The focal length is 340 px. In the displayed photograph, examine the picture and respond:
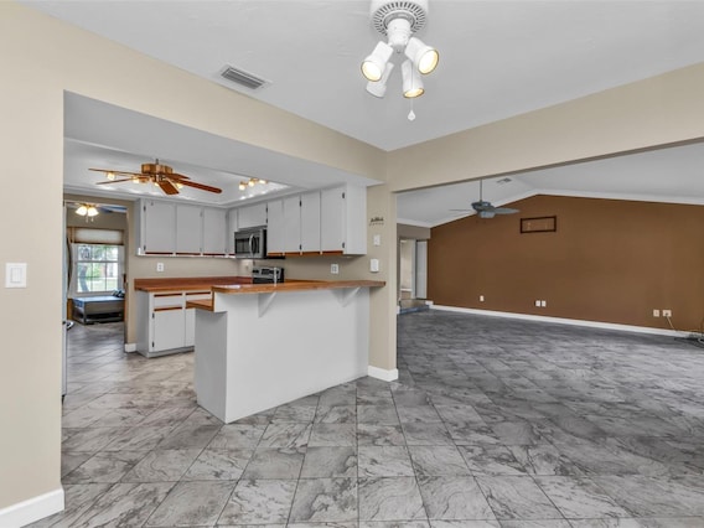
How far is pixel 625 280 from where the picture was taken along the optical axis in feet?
21.8

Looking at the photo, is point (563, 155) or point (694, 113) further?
point (563, 155)

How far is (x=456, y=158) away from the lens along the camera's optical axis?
3.09 meters

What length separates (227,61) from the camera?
2.11 metres

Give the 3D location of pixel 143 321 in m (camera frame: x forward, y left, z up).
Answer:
(4.79, 2.82, -0.78)

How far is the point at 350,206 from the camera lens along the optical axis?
3776 mm

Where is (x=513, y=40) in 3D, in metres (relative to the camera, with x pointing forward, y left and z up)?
(1.81, -0.88, 1.21)

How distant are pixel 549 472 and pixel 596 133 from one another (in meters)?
2.26

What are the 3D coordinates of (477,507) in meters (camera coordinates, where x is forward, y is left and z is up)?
(1.75, -0.66, -1.26)

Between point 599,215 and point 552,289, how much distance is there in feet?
6.03

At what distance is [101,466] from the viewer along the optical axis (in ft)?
7.13

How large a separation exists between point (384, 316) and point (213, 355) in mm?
1727

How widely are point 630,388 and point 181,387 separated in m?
4.63

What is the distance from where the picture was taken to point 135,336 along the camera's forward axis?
497 cm

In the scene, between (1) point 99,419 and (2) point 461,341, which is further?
(2) point 461,341

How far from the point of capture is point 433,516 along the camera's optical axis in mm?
1690

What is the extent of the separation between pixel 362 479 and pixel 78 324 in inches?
305

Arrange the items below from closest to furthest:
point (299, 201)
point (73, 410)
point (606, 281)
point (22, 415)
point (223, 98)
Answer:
point (22, 415), point (223, 98), point (73, 410), point (299, 201), point (606, 281)

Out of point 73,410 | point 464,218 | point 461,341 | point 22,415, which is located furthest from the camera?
point 464,218

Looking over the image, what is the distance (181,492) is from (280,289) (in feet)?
4.69

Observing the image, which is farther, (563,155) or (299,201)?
(299,201)

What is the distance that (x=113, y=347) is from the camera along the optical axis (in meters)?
5.24

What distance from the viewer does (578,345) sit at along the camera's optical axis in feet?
17.8
